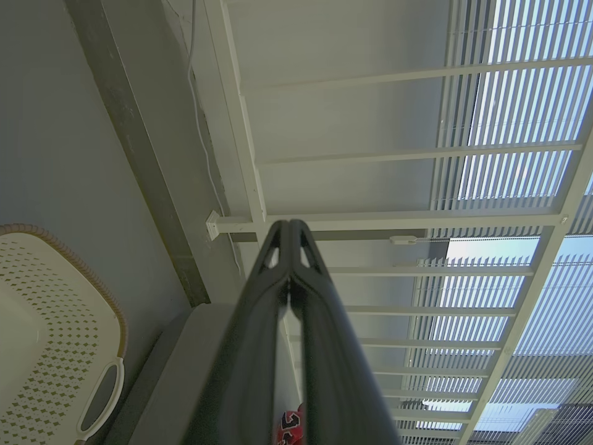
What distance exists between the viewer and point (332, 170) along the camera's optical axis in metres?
1.066

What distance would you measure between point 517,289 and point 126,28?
135.6cm

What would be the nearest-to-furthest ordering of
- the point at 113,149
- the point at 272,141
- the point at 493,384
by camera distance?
the point at 113,149, the point at 272,141, the point at 493,384

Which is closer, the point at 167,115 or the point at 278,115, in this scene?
the point at 167,115

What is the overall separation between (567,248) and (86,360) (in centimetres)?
144.1

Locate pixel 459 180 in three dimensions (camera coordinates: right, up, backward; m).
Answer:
(0.494, 0.130, -0.932)

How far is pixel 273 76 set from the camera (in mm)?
914

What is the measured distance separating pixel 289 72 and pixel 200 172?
0.411 meters

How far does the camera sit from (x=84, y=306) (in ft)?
1.453

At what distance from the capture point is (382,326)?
1262 mm

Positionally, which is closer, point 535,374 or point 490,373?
point 490,373

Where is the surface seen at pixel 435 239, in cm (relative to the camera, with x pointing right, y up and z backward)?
(47.6, -5.7, -105.4)

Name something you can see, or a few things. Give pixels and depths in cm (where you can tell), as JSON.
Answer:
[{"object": "clothing", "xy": [291, 426]}, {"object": "basket", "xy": [13, 334], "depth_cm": 41.3}]

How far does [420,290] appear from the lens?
1117 mm

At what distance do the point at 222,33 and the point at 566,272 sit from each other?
1408 millimetres

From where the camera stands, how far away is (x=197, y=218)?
0.879 meters

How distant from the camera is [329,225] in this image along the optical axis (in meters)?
0.909

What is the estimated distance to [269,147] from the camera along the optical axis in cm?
104.8
